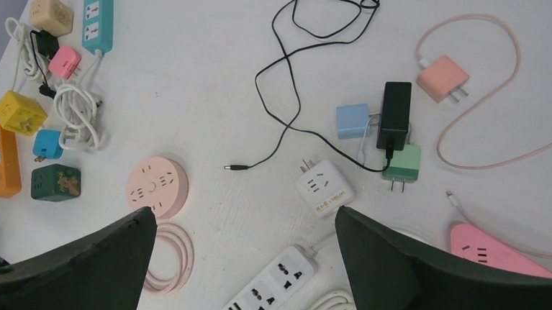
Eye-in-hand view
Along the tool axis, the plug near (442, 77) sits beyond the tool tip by 10 inches.
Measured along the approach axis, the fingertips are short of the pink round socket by 8 inches.
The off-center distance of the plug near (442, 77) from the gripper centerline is 10 inches right.
